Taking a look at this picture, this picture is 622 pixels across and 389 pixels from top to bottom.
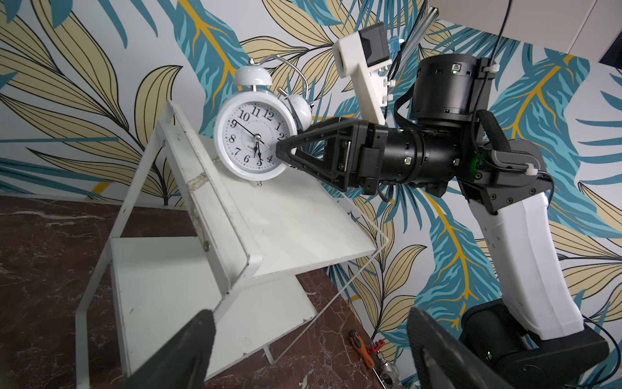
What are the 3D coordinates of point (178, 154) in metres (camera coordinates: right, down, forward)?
(-0.127, -0.036, 0.209)

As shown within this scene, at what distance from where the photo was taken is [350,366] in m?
0.594

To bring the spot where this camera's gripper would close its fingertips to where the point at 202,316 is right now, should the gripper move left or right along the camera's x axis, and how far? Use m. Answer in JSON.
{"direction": "left", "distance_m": 0.043}

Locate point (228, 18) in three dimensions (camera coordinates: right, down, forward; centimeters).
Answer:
(-17.6, -35.2, 46.7)

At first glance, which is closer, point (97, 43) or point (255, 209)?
point (255, 209)

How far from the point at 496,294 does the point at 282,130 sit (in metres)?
0.733

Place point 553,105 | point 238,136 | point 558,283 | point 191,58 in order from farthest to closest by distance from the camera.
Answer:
point 553,105 → point 191,58 → point 558,283 → point 238,136

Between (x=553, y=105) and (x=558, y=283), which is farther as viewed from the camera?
(x=553, y=105)

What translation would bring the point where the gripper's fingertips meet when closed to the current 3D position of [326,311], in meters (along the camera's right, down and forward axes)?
(0.050, 0.303, 0.605)

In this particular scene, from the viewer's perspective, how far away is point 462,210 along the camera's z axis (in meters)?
0.669

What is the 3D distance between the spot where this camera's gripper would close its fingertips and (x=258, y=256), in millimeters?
53

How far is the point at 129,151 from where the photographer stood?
19.87 inches

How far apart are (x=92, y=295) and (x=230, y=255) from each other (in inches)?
13.59

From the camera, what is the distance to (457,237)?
0.668 meters

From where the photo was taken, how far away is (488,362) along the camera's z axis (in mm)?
256

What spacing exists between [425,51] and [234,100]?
0.868 m

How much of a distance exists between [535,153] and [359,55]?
213mm

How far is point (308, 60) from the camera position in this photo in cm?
64.4

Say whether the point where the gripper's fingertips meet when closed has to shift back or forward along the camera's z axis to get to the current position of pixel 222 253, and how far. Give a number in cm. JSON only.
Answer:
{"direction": "forward", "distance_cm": 5.6}

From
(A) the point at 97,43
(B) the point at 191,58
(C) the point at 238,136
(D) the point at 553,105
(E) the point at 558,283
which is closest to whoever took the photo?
(C) the point at 238,136

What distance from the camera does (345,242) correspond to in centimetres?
30.6

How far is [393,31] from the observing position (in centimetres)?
77.9

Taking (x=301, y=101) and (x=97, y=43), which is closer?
(x=301, y=101)

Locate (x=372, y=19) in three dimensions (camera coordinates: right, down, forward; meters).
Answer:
(0.199, -0.522, 0.696)

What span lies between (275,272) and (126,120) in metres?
0.514

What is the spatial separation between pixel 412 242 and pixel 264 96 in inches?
27.83

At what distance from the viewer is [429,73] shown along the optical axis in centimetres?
23.1
